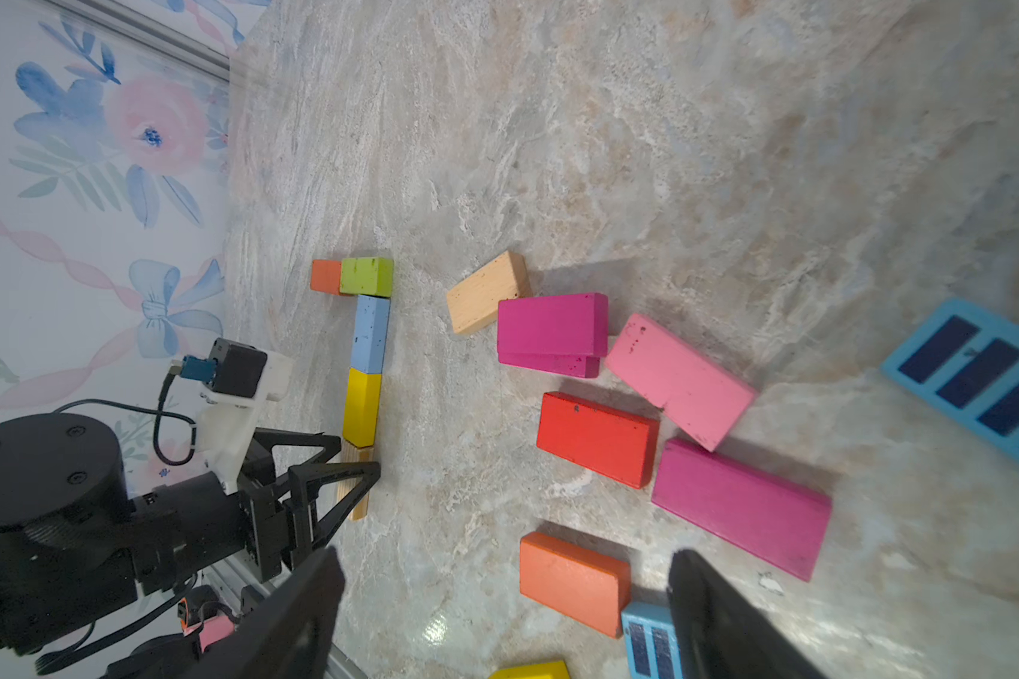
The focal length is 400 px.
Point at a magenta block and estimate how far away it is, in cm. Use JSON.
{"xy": [759, 511], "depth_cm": 15.9}
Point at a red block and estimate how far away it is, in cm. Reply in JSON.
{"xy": [591, 434], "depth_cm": 20.6}
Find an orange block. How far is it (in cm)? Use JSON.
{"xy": [570, 578], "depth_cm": 21.1}
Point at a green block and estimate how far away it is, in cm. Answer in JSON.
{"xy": [367, 274], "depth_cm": 34.4}
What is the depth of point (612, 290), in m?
0.217
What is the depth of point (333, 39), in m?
0.426
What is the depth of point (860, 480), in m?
0.151
